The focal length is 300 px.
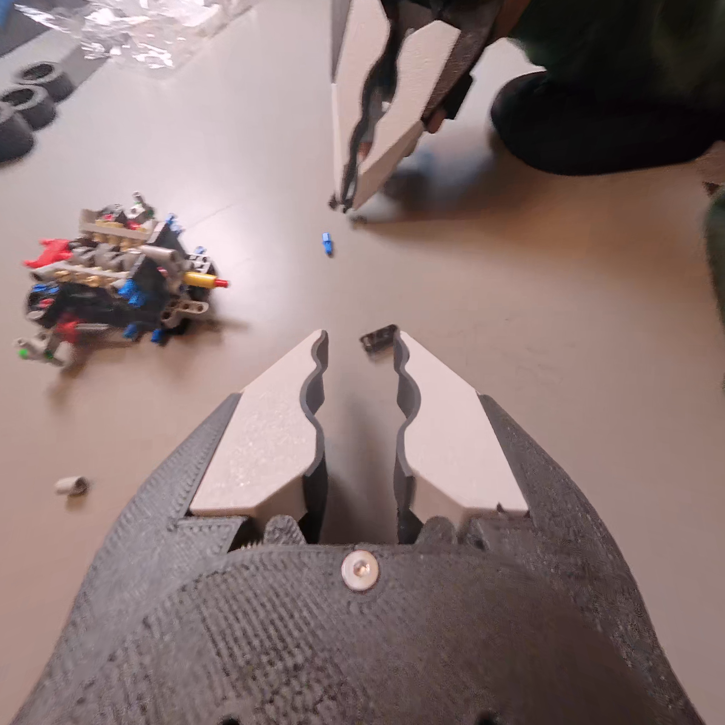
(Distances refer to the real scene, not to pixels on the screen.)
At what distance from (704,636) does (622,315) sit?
16.0 centimetres

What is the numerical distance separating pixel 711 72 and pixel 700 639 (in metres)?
0.332

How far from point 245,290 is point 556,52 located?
0.274 m

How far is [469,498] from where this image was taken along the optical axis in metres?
0.065

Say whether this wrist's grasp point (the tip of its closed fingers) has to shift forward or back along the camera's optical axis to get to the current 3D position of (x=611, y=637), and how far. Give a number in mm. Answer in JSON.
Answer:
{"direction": "back", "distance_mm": 106}

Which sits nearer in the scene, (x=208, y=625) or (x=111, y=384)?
(x=208, y=625)

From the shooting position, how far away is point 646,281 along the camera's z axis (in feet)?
0.669

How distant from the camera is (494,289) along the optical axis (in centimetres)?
20.0

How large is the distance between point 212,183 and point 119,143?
0.101 meters

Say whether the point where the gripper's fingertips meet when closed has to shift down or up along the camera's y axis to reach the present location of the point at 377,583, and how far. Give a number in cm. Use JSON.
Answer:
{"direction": "down", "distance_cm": 5.0}

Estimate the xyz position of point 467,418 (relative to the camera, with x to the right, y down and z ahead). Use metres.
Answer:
(0.030, 0.016, 0.086)

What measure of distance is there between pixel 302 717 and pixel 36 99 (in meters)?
0.437

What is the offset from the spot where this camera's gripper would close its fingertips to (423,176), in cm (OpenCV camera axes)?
(4.9, -13.7, 9.4)

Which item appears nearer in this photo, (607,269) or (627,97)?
(607,269)

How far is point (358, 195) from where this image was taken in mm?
206

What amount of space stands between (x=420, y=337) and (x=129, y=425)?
16.5 cm

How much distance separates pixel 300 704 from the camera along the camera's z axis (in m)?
0.038

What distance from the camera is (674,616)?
0.128 metres

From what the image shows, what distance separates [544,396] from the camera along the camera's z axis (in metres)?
0.169

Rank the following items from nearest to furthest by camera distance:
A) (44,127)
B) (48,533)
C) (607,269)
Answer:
(48,533)
(607,269)
(44,127)

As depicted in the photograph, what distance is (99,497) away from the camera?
144 mm

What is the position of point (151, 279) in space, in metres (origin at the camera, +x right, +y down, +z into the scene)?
(-0.111, -0.044, 0.160)

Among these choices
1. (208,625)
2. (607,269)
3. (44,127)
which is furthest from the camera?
(44,127)

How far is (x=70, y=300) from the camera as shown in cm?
16.8

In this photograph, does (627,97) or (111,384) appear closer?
(111,384)

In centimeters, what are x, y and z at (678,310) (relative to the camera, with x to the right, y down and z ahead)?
(20.2, -3.3, 19.4)

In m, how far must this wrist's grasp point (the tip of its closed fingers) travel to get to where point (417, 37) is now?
0.164
